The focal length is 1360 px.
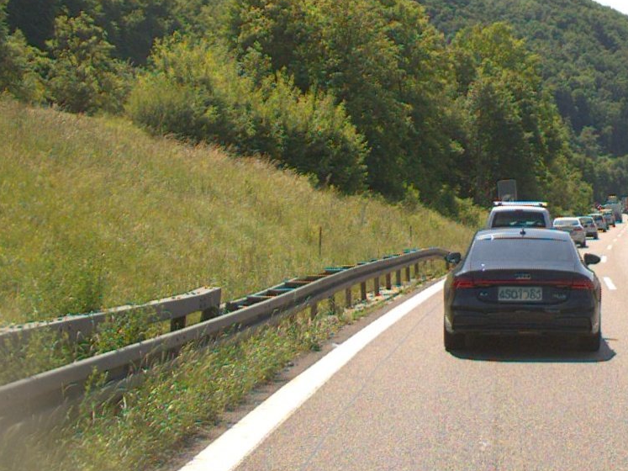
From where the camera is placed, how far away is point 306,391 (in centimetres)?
1237

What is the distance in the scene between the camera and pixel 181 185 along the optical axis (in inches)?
1408

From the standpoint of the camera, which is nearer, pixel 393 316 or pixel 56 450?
pixel 56 450

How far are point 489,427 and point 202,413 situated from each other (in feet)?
6.94

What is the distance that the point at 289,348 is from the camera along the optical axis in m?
13.4

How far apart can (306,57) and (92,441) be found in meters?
69.6

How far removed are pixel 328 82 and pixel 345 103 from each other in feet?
29.7

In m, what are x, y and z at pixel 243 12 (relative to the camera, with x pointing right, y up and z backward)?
(-3.90, 11.92, -77.17)

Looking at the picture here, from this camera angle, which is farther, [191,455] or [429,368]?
[429,368]

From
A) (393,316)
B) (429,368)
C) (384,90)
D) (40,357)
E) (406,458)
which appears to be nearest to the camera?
(40,357)

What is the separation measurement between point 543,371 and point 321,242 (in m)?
24.3

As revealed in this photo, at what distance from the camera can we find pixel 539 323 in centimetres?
1497

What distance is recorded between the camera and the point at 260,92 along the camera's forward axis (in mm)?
67769

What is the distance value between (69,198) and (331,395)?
1535 cm

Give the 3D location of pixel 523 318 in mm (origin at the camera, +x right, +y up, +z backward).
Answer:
(2321, -884, -15001)

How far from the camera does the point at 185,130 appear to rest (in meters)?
61.3

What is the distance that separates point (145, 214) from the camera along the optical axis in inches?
1161

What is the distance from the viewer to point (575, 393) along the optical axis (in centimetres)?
1193

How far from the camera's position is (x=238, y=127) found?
64.7 metres

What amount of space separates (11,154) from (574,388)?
652 inches

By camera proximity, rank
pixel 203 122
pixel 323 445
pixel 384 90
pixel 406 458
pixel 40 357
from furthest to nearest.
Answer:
pixel 384 90 → pixel 203 122 → pixel 323 445 → pixel 406 458 → pixel 40 357

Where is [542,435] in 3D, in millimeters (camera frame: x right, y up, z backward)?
(1645, -1379, -9716)

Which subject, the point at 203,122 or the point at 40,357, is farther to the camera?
the point at 203,122
